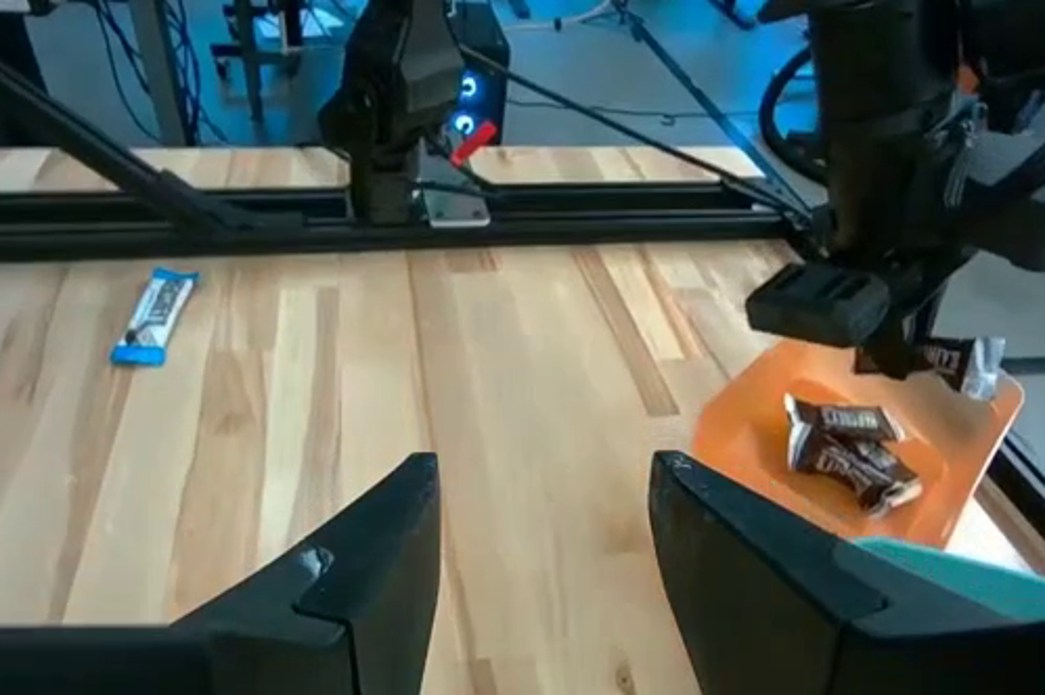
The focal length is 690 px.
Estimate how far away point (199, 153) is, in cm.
64.3
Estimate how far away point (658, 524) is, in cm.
10.2
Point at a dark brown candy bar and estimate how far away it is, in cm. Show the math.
Location: (859, 421)
Opposite edges: (788, 412), (900, 428)
Size in the image = √((900 − 788)² + (428 − 412)²) = 113 px
True size ≈ 6.7 cm
Distance from the camera = focal length × true size ÷ size in the image = 690 × 6.7 ÷ 113 = 40.9 cm
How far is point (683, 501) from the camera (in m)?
0.092
